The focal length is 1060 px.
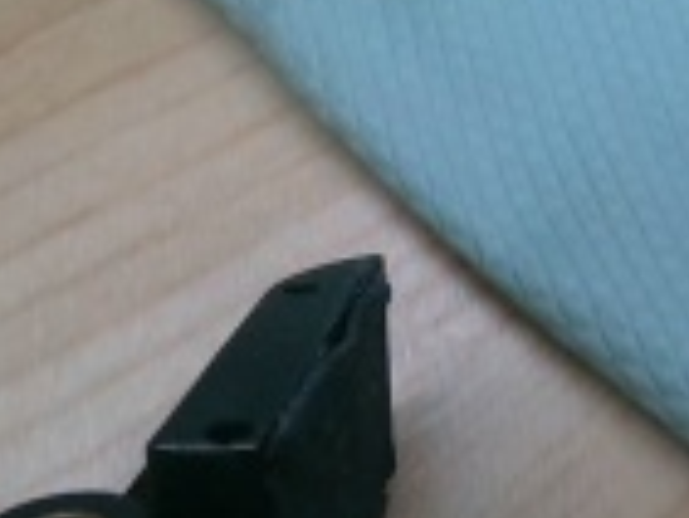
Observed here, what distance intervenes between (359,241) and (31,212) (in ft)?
0.123

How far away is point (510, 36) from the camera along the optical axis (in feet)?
0.429

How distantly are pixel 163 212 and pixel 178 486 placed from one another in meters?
0.062

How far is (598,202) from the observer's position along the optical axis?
11.8cm

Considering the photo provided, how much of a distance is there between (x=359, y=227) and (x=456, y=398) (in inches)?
0.94

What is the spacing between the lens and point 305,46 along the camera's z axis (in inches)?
5.27

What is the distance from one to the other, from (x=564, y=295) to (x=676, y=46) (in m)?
0.039

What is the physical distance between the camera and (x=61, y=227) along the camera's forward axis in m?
0.129

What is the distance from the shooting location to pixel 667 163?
120 millimetres

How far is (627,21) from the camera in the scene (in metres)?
0.130

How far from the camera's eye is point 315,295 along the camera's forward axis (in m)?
0.089

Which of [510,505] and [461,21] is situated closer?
[510,505]

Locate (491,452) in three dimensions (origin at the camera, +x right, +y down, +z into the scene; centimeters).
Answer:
(1.5, 2.0, 10.8)

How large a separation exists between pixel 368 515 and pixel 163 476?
0.093ft

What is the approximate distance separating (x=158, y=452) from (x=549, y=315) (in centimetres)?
5.5

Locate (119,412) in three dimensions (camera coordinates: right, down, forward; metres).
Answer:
(-0.022, 0.016, 0.117)

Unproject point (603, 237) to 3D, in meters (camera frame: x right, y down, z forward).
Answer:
(0.029, -0.002, 0.115)

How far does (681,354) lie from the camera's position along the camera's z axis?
0.352ft

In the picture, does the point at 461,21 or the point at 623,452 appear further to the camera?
the point at 461,21

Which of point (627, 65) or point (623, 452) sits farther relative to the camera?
point (627, 65)

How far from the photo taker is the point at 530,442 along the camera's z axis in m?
0.108
